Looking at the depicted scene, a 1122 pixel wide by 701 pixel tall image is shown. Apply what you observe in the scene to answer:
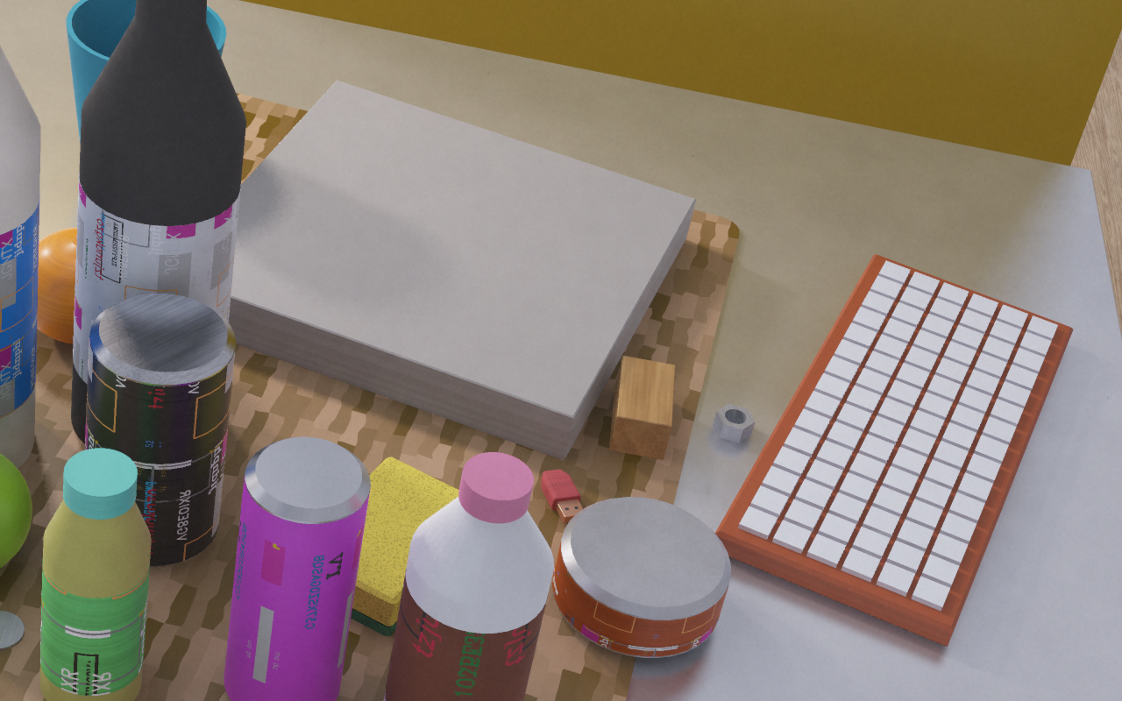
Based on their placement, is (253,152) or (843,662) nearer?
(843,662)

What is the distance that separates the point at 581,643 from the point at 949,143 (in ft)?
1.925

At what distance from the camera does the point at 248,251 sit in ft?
3.872

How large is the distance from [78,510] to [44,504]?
17.4 centimetres

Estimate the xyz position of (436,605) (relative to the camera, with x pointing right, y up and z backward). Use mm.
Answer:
(-53, -108, -894)

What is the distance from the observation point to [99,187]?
38.66 inches

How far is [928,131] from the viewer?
1577 mm

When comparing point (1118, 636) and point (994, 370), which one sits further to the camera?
point (994, 370)

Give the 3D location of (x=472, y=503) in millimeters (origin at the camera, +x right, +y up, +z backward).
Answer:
(-36, -63, -878)

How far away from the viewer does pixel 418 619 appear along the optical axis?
2.976ft

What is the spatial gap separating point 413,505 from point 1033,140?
2.337ft

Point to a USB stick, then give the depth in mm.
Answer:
(561,493), 1099 mm

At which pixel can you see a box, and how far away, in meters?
(448, 265), 1.202 meters

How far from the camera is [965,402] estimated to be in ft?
3.970

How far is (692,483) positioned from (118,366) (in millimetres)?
337

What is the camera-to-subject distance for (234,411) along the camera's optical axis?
3.676ft

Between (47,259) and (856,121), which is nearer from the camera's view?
(47,259)

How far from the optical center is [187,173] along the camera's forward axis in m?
0.971

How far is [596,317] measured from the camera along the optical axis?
1.187m
